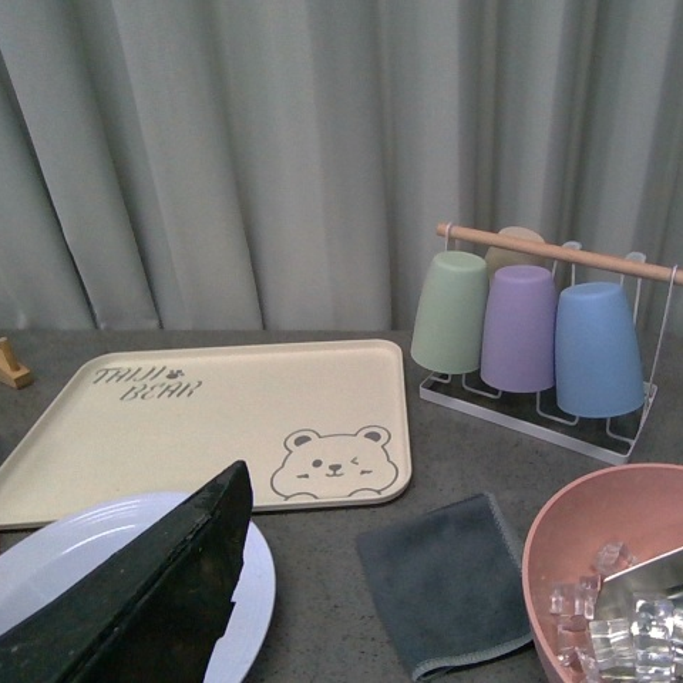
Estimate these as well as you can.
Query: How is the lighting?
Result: The lighting is soft and rather dim, with no harsh shadows.
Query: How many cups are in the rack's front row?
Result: There are three cups in the front row.
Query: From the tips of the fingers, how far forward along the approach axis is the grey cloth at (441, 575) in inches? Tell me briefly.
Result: About 8.1 inches.
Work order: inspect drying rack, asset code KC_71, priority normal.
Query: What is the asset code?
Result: KC_71
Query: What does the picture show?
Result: A grey table in front of a grey curtain holds a cream bear-print tray, a white plate, a dark grey cloth, a pink bowl with clear cubes, and a rack of pastel cups, with a black gripper part in the foreground.
